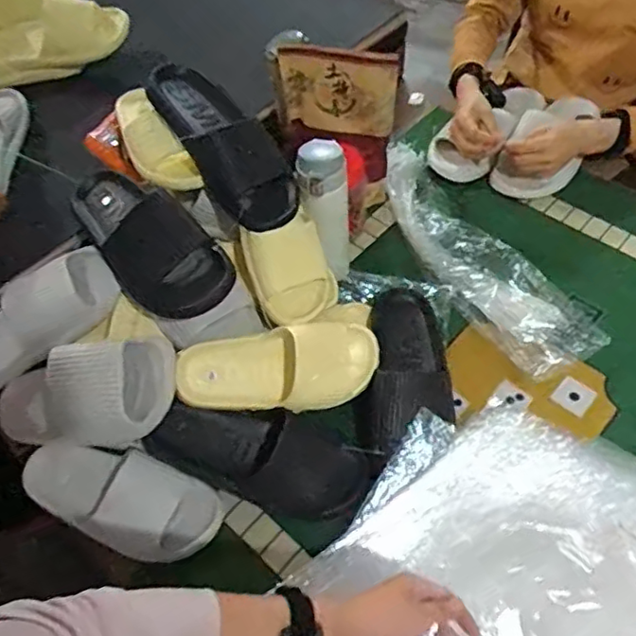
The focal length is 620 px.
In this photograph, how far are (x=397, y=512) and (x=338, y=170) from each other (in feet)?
1.306

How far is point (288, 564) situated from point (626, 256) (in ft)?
2.065

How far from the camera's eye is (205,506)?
70.4 cm

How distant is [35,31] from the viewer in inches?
40.06

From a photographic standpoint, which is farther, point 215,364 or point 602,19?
point 602,19

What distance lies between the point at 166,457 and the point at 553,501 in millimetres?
431

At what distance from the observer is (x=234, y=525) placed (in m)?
0.706

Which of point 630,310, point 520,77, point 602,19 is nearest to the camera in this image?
point 630,310

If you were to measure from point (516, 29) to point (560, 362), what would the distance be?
714 mm

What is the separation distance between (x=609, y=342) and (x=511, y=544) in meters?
0.309

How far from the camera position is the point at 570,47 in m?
1.069

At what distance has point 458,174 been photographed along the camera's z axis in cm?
98.1

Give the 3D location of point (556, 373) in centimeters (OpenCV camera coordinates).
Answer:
(30.0, 7.0, 77.9)

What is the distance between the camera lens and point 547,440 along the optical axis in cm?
71.5

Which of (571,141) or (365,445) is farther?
(571,141)

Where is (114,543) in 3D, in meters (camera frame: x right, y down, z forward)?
(-0.227, 0.251, 0.687)

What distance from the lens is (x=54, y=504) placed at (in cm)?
72.3

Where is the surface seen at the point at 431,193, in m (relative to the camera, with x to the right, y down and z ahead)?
(0.167, -0.184, 0.911)

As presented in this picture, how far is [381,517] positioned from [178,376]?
0.274m

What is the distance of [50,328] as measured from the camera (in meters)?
0.742

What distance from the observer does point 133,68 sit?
3.497 feet

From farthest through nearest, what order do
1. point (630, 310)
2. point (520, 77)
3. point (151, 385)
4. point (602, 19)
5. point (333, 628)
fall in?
point (520, 77) > point (602, 19) > point (630, 310) > point (151, 385) > point (333, 628)

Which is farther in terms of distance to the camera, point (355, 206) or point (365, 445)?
point (355, 206)
